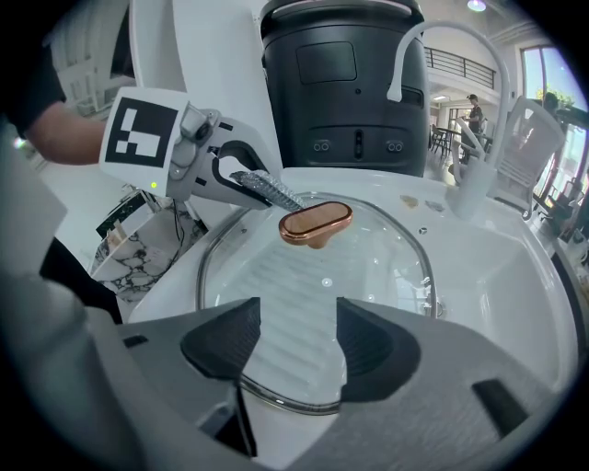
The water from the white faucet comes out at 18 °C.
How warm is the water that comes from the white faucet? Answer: The water comes out at 18 °C.
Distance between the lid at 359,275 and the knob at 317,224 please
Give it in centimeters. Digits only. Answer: 12.1
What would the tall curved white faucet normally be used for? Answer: Running water into the sink.
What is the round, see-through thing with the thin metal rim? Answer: It is a glass lid, like one for a pan.
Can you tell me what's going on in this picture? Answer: Two grippers are at a white sink around a clear glass lid with a copper-coloured handle, with a bright room in the background.
